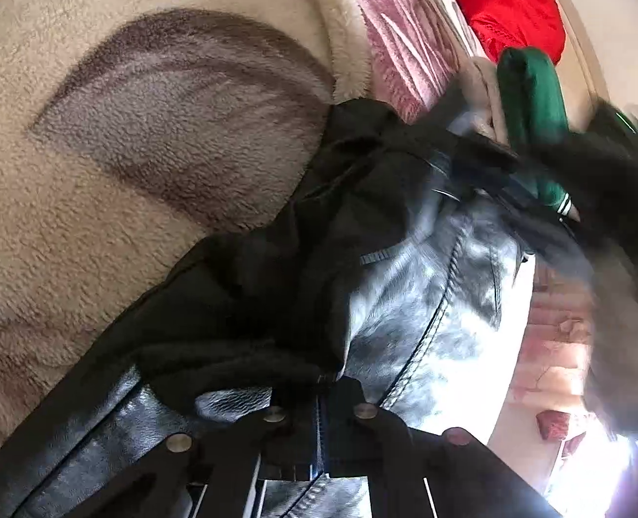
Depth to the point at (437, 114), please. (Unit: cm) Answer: 15.6 centimetres
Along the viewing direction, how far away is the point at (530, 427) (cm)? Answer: 93.7 centimetres
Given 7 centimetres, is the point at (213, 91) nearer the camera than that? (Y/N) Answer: N
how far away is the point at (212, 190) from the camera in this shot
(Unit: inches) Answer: 4.7 inches
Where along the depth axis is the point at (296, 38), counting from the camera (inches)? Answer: 5.6 inches
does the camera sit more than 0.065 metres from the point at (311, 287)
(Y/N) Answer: Y
